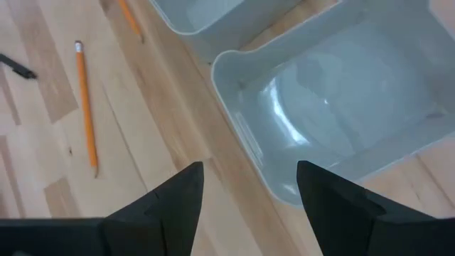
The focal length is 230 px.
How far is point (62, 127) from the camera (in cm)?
30.7
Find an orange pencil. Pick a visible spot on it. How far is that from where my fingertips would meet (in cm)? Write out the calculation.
Where the fingertips would meet: pixel (250, 169), depth ≈ 10.9 cm
Orange pencil: pixel (79, 50), depth ≈ 31.4 cm
Forward = object depth − fingertip depth = 31.4 − 10.9 = 20.5 cm
Right of the fingertips ≈ -21.4 cm
Down from the fingertips ≈ -12.8 cm
Straight-line distance = √(forward² + right² + down²) = √(20.5² + (-21.4)² + (-12.8)²) = 32.3 cm
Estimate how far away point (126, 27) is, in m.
0.311
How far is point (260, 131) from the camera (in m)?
0.255
